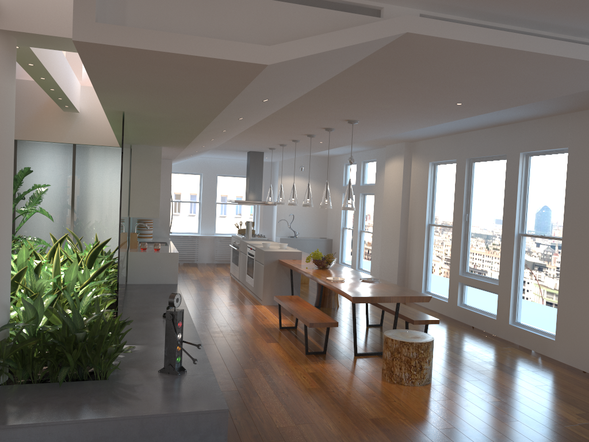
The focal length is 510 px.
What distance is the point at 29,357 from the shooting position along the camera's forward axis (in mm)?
3252

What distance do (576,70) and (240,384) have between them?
3.49 m

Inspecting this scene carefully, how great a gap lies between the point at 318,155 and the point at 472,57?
29.4 feet

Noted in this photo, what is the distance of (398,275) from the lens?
8871 mm

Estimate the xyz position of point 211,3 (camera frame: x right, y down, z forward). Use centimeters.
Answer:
(-41, -107, 250)

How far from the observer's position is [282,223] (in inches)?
484

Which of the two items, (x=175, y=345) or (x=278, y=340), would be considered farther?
(x=278, y=340)

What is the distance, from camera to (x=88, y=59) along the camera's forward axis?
2527 millimetres

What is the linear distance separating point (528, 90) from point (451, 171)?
13.3ft

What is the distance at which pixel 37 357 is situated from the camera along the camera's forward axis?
3297 millimetres

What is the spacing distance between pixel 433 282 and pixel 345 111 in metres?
4.08

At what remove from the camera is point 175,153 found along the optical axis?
8.02 metres

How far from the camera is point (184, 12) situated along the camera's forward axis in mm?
2467

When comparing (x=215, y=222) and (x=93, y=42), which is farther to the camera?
(x=215, y=222)

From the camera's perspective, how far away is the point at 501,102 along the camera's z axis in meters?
4.29

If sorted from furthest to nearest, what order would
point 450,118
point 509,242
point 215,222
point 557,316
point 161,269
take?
point 215,222, point 161,269, point 509,242, point 557,316, point 450,118

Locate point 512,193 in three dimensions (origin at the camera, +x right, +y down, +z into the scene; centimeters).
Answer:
(272, -35, 636)

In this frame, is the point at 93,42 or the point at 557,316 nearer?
the point at 93,42

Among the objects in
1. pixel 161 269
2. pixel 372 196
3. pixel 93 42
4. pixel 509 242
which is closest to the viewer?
pixel 93 42

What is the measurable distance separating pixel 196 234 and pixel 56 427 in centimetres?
969

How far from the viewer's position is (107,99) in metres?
3.59

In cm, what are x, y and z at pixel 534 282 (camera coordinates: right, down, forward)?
(285, 74, 608)

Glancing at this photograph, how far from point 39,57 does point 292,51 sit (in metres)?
2.88
